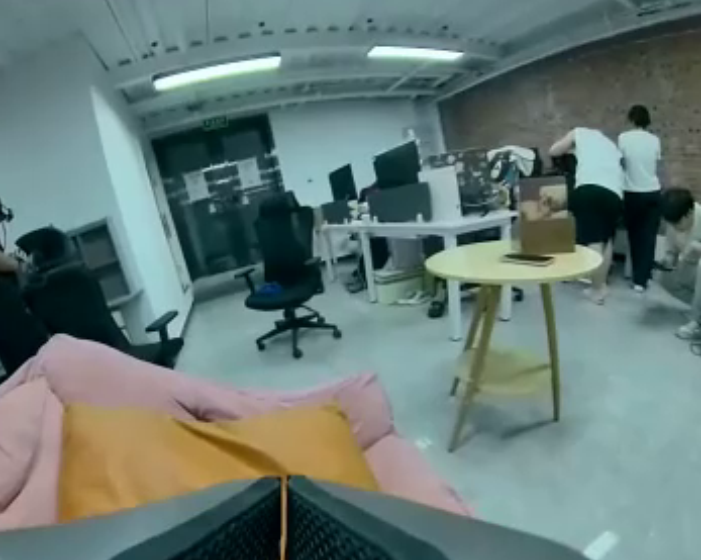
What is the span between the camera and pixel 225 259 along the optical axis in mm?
4439

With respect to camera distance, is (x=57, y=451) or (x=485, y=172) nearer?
(x=57, y=451)

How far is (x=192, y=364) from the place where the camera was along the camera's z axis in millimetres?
2052

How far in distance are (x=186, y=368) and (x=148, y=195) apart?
80.38 inches

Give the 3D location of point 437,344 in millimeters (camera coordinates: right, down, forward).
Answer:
(559, 398, 1924)

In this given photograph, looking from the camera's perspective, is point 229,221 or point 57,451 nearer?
point 57,451

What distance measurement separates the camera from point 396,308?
8.540 feet

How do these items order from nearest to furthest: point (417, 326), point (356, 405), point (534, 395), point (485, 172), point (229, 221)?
point (356, 405) < point (534, 395) < point (485, 172) < point (417, 326) < point (229, 221)

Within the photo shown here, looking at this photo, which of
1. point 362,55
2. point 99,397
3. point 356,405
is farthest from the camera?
point 362,55

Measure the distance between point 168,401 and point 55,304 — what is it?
0.964 metres

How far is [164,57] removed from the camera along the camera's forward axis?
2299 millimetres

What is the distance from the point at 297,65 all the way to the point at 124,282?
3327mm

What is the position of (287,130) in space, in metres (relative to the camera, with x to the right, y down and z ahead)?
(-0.862, -2.267, 4.387)

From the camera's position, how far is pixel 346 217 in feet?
9.841

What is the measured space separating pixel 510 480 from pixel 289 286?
5.720ft

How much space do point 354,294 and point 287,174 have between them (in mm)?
2387

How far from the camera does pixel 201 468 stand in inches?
12.20

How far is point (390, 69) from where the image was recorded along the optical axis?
3.882 metres

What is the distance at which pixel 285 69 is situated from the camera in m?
3.464

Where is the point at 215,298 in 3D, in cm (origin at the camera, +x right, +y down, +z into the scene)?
(-185.3, 21.9, 392.6)

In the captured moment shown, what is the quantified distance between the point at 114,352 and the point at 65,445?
0.233 metres

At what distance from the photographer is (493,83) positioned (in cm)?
406.9

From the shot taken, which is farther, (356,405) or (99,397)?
(356,405)
